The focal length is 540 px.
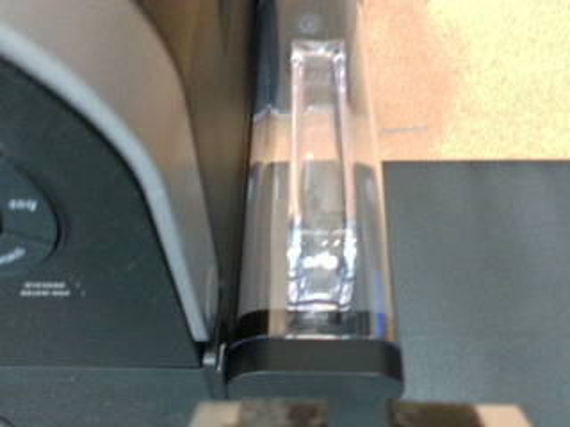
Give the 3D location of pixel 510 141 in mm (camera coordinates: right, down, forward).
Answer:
(217, -72, 549)

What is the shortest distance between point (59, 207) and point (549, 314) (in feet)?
1.470

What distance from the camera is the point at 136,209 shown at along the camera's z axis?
0.433 feet

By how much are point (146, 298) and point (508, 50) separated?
405 millimetres

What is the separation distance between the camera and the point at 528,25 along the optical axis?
1.452 ft

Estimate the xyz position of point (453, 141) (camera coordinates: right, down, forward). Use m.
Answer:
(0.160, -0.072, 0.550)

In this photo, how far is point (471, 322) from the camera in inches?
18.41

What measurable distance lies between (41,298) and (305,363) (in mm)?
107

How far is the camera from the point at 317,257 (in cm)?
22.1

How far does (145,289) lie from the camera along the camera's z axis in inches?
6.46

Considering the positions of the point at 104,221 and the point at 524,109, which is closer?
the point at 104,221

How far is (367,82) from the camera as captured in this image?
0.350 m

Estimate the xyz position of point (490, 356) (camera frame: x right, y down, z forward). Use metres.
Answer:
(0.161, 0.118, 0.450)

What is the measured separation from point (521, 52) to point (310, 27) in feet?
0.654

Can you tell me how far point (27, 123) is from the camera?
0.109m

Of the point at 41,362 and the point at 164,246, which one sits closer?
the point at 164,246

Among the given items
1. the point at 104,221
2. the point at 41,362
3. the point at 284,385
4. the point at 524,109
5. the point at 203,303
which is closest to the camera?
the point at 104,221

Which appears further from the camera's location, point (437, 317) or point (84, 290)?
point (437, 317)

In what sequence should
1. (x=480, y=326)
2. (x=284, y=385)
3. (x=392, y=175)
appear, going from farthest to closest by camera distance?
(x=392, y=175) > (x=480, y=326) > (x=284, y=385)

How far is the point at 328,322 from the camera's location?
235mm

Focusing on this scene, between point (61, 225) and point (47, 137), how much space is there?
3.1 centimetres

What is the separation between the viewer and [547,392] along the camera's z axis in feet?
1.419

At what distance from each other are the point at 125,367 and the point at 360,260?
0.362 ft
